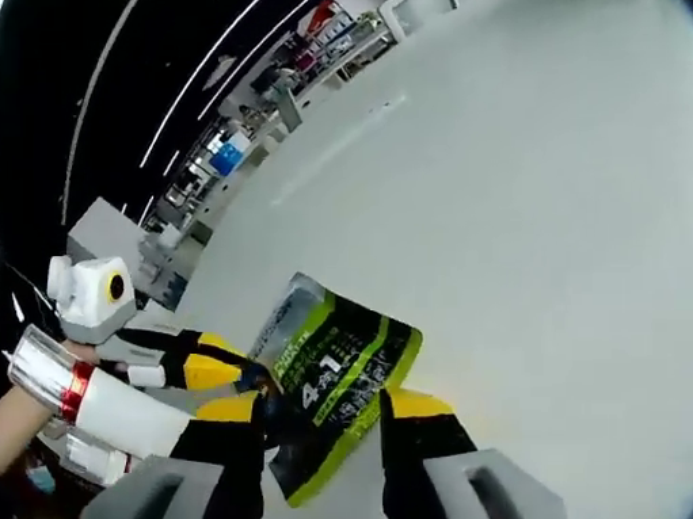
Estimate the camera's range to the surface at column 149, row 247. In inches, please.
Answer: 125.7 in.
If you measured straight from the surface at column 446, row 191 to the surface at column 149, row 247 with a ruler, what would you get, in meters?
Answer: 4.045 m.
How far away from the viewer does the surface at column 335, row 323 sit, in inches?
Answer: 7.1 in.
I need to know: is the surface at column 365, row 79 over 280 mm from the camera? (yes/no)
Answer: Yes.
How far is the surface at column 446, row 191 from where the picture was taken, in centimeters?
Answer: 18.3 cm.
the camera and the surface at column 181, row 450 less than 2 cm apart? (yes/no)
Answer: No.
